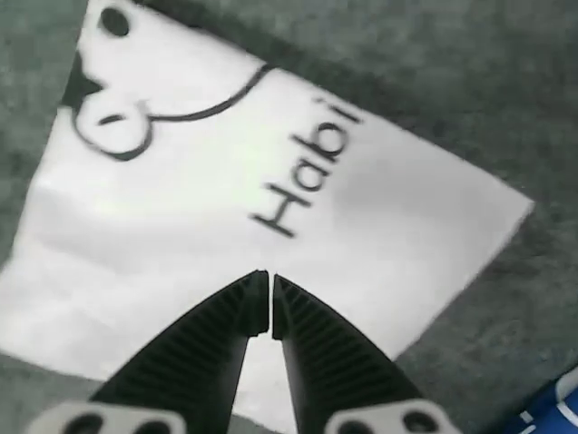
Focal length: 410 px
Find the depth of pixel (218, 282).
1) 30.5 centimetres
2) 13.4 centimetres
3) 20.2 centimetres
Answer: 3
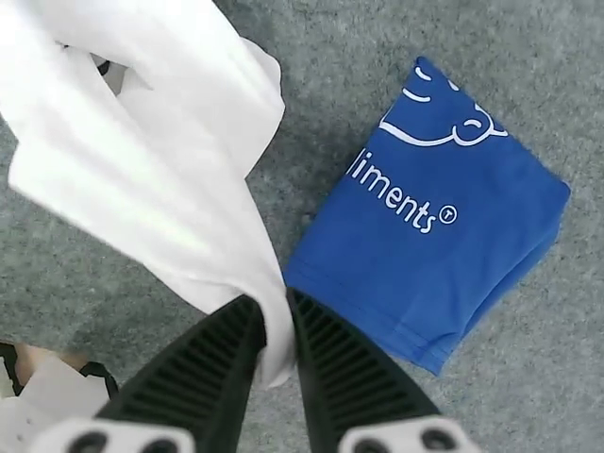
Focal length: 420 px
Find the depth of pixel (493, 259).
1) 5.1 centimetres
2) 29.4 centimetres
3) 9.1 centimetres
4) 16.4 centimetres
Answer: 2
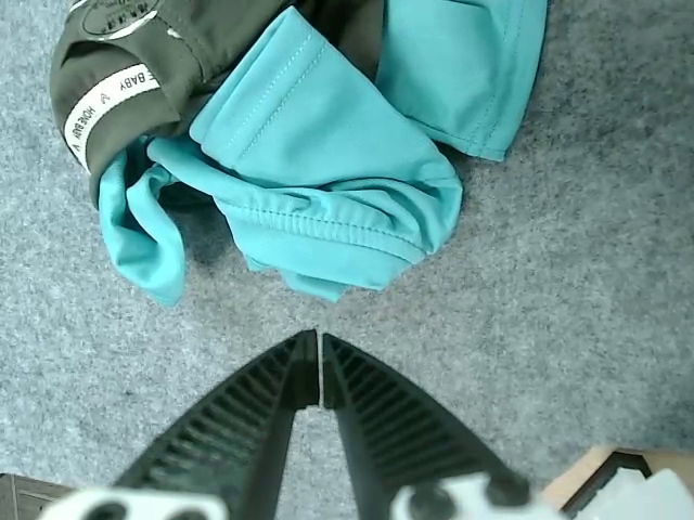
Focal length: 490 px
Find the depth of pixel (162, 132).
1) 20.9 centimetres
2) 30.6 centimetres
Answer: 1
